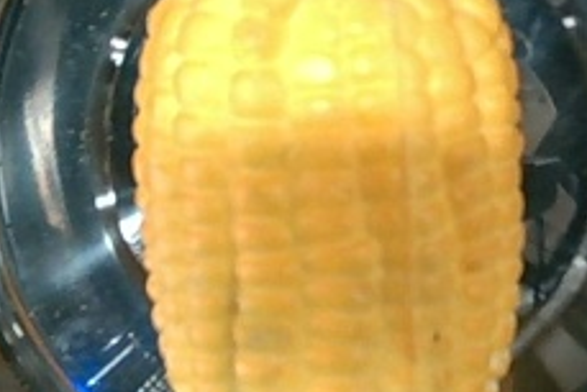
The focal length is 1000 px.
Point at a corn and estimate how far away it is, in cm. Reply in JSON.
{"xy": [324, 98], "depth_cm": 11.0}
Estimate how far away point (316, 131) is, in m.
0.110
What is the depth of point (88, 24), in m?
0.227
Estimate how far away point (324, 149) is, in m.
0.110
